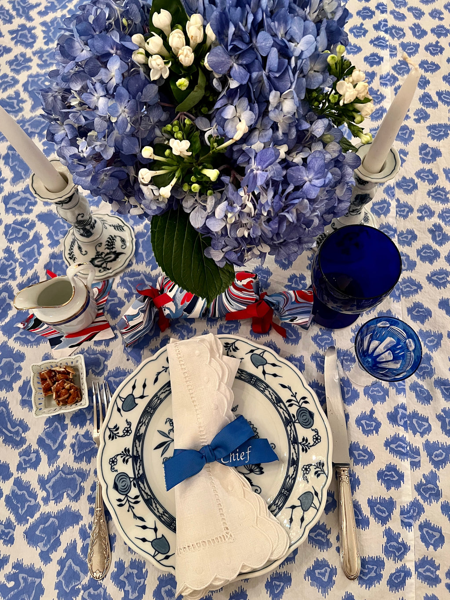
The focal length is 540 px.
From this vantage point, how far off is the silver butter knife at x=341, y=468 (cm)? 55.8 centimetres
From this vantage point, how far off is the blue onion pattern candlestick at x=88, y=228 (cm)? 64.3 centimetres
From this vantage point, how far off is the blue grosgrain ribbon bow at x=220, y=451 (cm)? 53.1 centimetres
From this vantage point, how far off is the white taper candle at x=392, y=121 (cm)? 51.6 centimetres
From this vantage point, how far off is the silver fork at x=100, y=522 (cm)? 55.5 centimetres
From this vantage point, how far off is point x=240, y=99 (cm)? 37.7 centimetres
